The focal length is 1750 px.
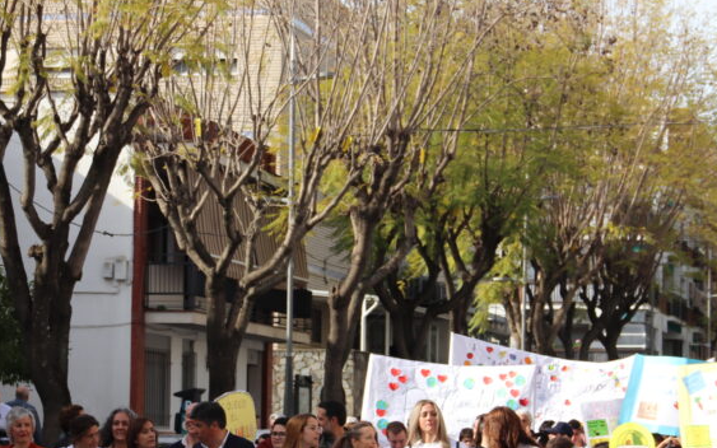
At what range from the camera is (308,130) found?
94.6ft

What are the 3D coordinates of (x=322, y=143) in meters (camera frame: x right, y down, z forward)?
(-0.55, -1.23, 26.78)

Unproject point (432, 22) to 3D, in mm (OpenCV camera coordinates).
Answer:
(1164, -3184, 27799)

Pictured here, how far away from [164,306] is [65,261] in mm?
18440

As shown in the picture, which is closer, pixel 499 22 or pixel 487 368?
pixel 487 368

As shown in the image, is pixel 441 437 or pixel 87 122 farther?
pixel 87 122

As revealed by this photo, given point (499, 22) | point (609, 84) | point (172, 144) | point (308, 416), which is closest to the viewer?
point (308, 416)

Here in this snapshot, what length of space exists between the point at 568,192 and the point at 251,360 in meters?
11.3

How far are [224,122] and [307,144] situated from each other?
1.74 meters

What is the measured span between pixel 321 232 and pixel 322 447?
105ft

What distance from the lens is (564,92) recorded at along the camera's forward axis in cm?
3639

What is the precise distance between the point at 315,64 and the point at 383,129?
151 cm

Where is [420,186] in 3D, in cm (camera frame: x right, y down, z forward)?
(118, -71, 3327)

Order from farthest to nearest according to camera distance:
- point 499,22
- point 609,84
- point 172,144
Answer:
point 609,84 > point 499,22 > point 172,144

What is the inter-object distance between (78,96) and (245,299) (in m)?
7.21

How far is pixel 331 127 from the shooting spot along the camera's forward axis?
2737 cm

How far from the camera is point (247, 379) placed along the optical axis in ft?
154

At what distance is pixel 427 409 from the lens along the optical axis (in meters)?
12.7

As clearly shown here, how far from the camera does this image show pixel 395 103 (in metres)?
27.5

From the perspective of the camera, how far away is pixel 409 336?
128 ft

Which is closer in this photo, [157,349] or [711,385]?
[711,385]

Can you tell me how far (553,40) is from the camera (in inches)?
1458

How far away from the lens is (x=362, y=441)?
1171cm
